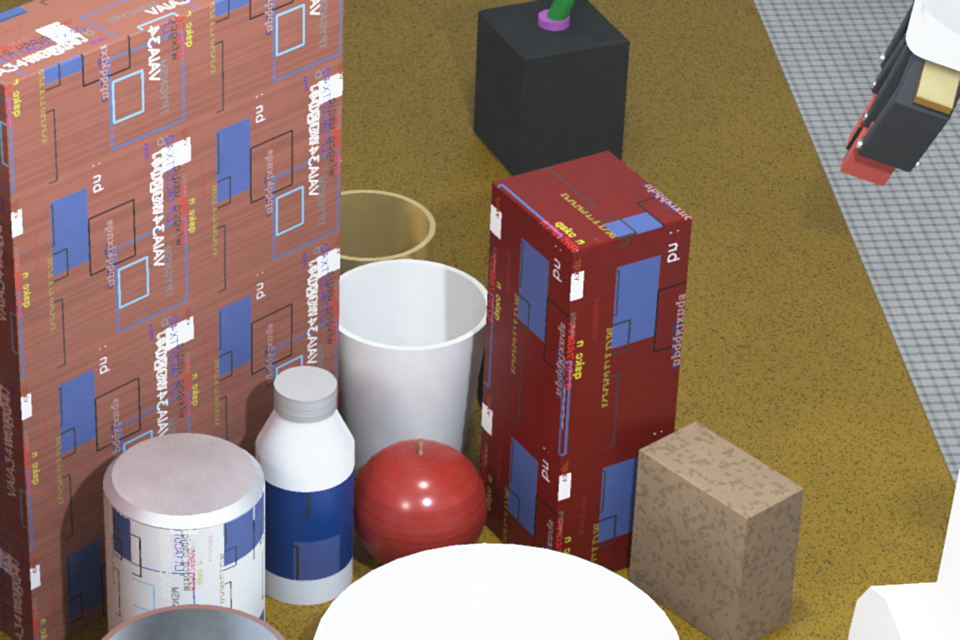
<question>How far does the cup at (x=408, y=378) lie from the point of view of this shot? A rough figure will do.</question>
<answer>1.6 metres</answer>
<question>How far does the box at (x=578, y=352) lie from the point of view of this shot? A rough figure will do.</question>
<answer>1.5 metres</answer>
<question>What's the spatial distance between the cup at (x=408, y=378) and the bottle at (x=307, y=490)? A rough figure will do.</question>
<answer>0.1 metres</answer>
<question>How far away does the spot at pixel (x=833, y=600) sit from the point where this was shot? A rough figure will do.</question>
<answer>1.5 metres</answer>
<question>Say the depth of the bottle at (x=307, y=490). A rough figure will do.</question>
<answer>1.5 metres</answer>
<question>For this image, is the camera closer to the spot at pixel (x=161, y=398) or not, when compared with the spot at pixel (x=414, y=187)?</question>
<answer>yes</answer>
<question>depth from camera for the spot at pixel (x=954, y=278)
A rough figure will do.</question>
<answer>3.2 metres</answer>
<question>Say the depth of the spot at pixel (x=922, y=96). A rough figure will do.</question>
<answer>1.3 metres</answer>
